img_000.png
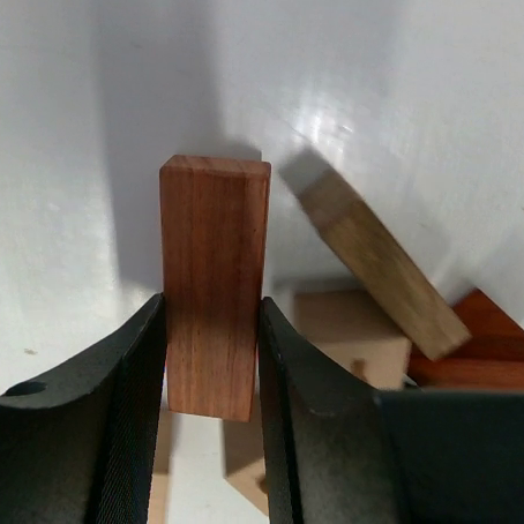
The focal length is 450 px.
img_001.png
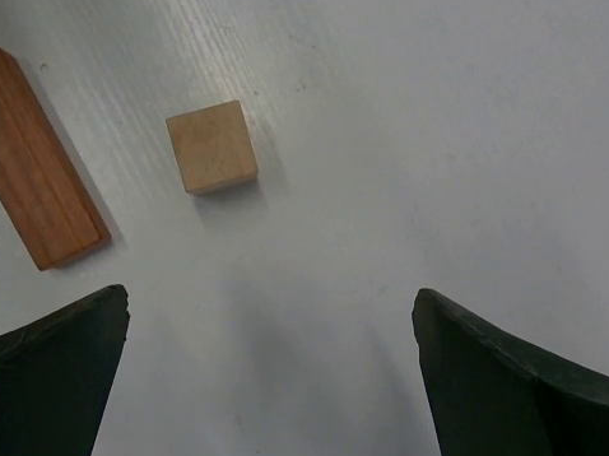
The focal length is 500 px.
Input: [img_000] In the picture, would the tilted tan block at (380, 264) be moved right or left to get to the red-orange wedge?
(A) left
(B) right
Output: B
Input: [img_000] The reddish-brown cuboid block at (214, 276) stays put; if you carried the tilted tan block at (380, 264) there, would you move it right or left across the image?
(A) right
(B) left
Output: B
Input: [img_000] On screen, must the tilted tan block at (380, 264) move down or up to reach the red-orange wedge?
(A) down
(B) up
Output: A
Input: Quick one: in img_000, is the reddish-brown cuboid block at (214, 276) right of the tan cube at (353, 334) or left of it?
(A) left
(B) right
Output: A
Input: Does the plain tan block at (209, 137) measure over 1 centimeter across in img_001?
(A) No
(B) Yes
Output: B
